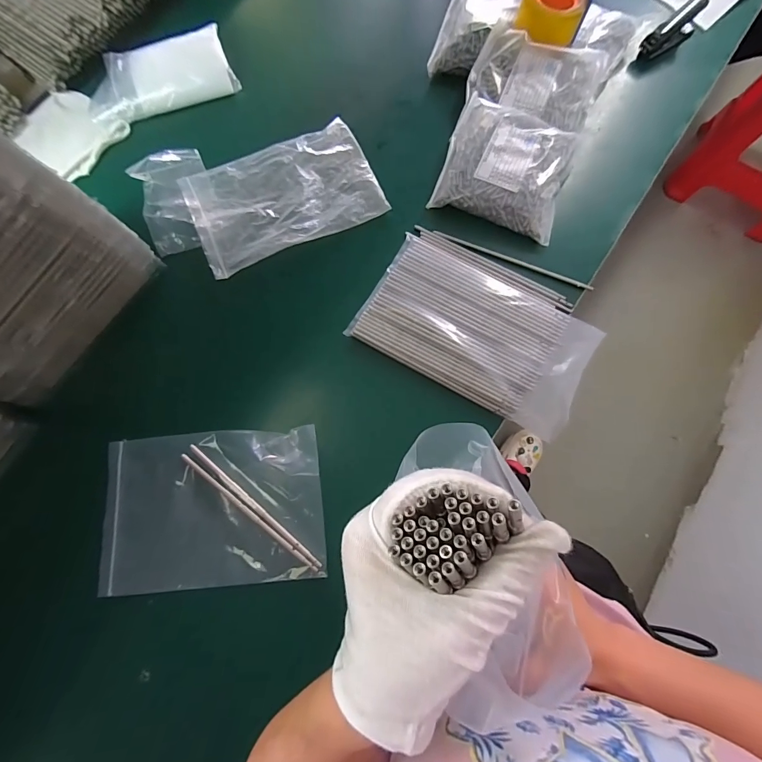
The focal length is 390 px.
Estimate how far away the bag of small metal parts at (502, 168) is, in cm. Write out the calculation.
Endpoints: (449, 143), (565, 181)
Physical size ≈ 19.0 cm
Size in the image = √((565 − 449)² + (181 − 143)²) = 122 px
Distance = focal length × physical size / size in the image = 390 × 19.0 / 122 = 60.7 cm
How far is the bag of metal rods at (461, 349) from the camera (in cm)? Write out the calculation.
Endpoints: (380, 280), (578, 386)
Physical size ≈ 32.6 cm
Size in the image = √((578 − 380)² + (386 − 280)²) = 225 px
Distance = focal length × physical size / size in the image = 390 × 32.6 / 225 = 56.5 cm
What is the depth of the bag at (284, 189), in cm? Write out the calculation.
Endpoints: (196, 231), (368, 162)
Physical size ≈ 30.2 cm
Size in the image = √((368 − 196)² + (231 − 162)²) = 185 px
Distance = focal length × physical size / size in the image = 390 × 30.2 / 185 = 63.7 cm
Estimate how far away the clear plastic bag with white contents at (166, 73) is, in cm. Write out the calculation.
Endpoints: (90, 101), (228, 62)
Physical size ≈ 25.1 cm
Size in the image = √((228 − 90)² + (101 − 62)²) = 143 px
Distance = focal length × physical size / size in the image = 390 × 25.1 / 143 = 68.5 cm
